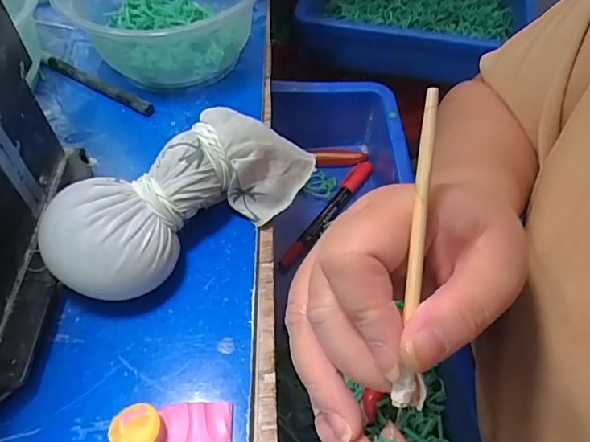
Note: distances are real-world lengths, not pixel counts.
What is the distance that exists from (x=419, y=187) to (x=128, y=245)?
0.13 meters

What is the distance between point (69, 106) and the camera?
32.6 cm

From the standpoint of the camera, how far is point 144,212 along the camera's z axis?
0.749ft

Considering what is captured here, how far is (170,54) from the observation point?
31.0 centimetres

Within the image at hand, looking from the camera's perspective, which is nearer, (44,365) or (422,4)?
(44,365)

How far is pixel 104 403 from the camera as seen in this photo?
21.5 cm

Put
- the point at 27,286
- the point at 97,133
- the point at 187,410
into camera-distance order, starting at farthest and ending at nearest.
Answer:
the point at 97,133 → the point at 27,286 → the point at 187,410

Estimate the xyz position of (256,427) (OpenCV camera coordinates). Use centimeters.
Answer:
(-1.7, 9.1, 21.3)

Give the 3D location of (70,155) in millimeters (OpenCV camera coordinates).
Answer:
(-129, -38, 281)

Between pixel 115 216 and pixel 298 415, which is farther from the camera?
pixel 298 415

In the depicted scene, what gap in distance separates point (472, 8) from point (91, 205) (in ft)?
2.01

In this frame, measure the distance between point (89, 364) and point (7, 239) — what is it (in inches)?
2.74

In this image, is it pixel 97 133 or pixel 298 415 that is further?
pixel 298 415

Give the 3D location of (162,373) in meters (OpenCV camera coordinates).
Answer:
(-0.061, 0.070, 0.223)

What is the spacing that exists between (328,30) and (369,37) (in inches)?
2.12

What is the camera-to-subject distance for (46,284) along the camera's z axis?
23.2 centimetres

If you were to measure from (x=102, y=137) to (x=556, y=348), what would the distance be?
11.11 inches

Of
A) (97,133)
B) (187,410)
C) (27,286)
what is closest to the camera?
(187,410)

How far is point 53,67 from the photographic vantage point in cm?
34.4

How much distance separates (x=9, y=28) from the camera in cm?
21.9

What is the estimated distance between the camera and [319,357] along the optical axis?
0.18 meters

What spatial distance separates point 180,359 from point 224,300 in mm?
35

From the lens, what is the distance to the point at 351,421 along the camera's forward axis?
170 mm
